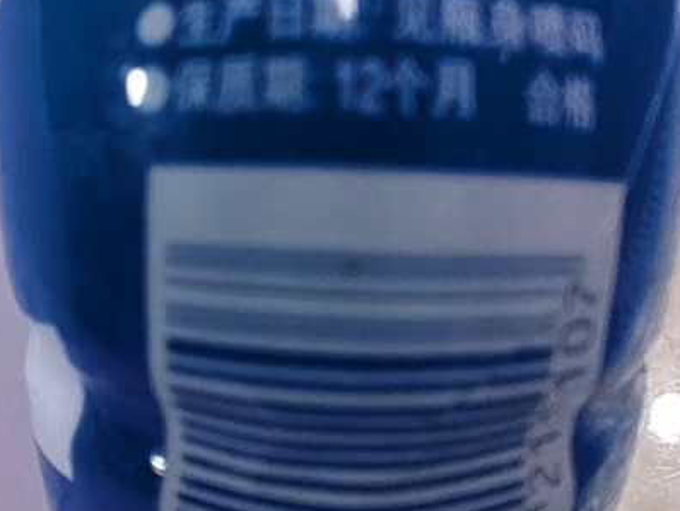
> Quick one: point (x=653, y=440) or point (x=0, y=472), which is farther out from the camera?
point (x=0, y=472)
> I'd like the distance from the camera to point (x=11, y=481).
23 in
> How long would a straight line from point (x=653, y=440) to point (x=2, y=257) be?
23 in
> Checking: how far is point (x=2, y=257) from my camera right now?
22 in
